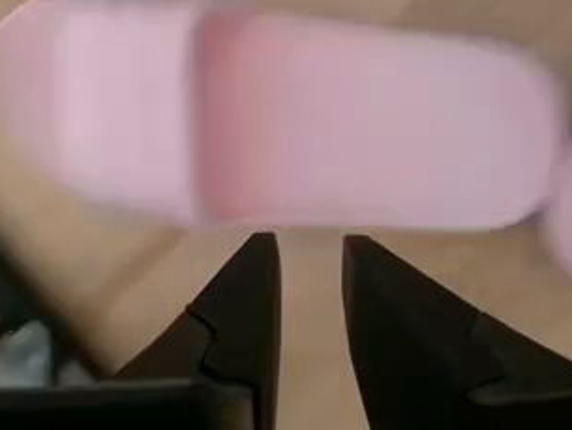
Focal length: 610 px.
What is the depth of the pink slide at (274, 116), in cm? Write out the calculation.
Physical size ≈ 26.6 cm
Edges: (0, 99), (564, 135)
Size in pixels = √((564 − 0)² + (135 − 99)²) = 565 px
Distance = focal length × physical size / size in pixels = 610 × 26.6 / 565 = 28.7 cm
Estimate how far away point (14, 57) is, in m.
0.310
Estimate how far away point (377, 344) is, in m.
0.084
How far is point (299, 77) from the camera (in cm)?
27.6
